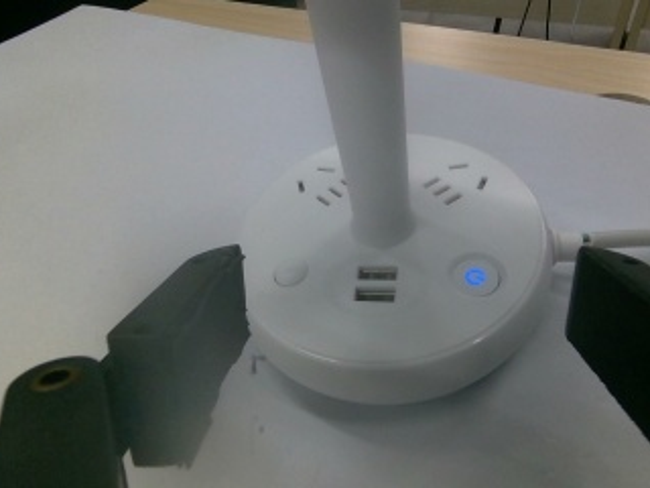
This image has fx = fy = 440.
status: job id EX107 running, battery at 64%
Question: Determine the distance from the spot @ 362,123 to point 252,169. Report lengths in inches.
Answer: 5.4 in.

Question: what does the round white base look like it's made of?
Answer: smooth white plastic

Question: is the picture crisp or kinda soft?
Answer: it's kinda soft and grainy, with fairly dim lighting.

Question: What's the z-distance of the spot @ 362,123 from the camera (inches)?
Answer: 4.7 in.

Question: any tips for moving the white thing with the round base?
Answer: grip it gently and keep it upright, watching that the attached cord doesn't get tugged.

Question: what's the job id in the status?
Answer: EX107

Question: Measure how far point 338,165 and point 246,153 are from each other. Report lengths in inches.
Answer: 3.6 in.

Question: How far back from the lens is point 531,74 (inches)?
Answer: 11.8 in.

